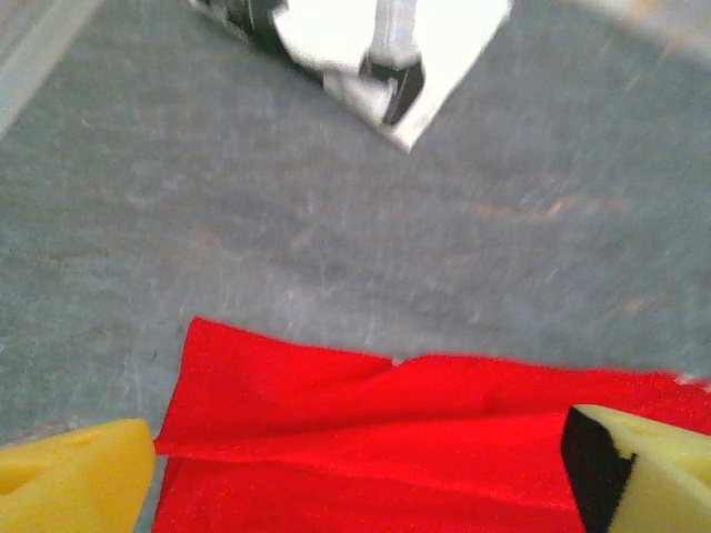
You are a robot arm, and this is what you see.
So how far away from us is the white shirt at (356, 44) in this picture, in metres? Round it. 0.38 m
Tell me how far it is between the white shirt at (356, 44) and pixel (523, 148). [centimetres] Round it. 19 cm
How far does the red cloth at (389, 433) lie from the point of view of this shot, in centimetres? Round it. 30 cm
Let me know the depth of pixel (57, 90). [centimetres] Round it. 35 cm
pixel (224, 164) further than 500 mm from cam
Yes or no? no
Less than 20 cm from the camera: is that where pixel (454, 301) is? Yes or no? no
